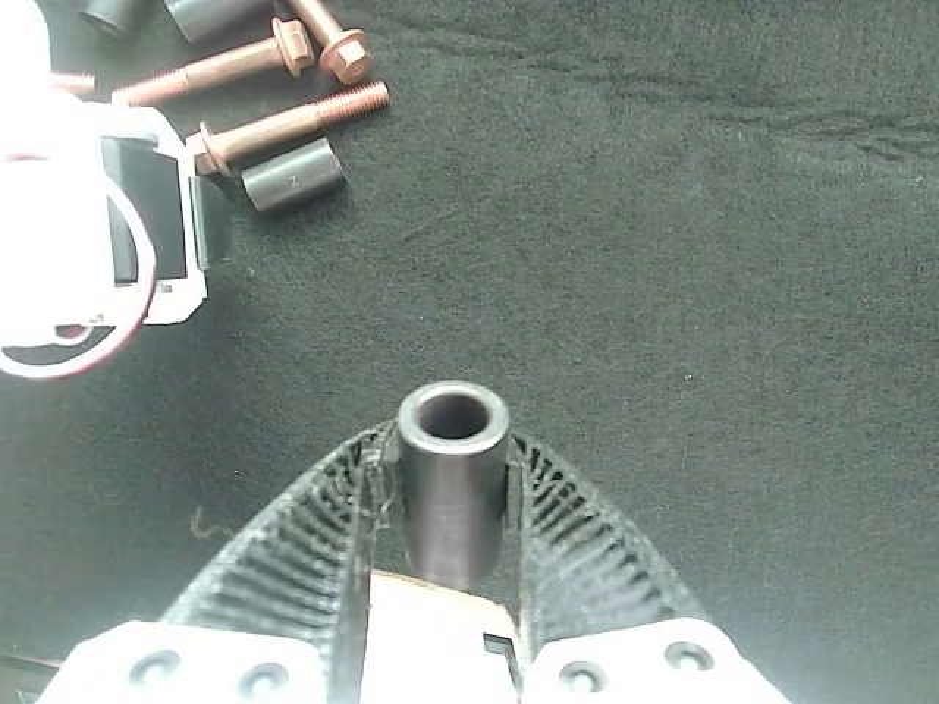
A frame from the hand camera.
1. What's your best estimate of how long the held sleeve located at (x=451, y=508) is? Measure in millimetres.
42 millimetres or so.
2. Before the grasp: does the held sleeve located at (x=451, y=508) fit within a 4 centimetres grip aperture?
yep
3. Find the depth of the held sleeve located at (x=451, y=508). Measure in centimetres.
Roughly 12.0 centimetres.
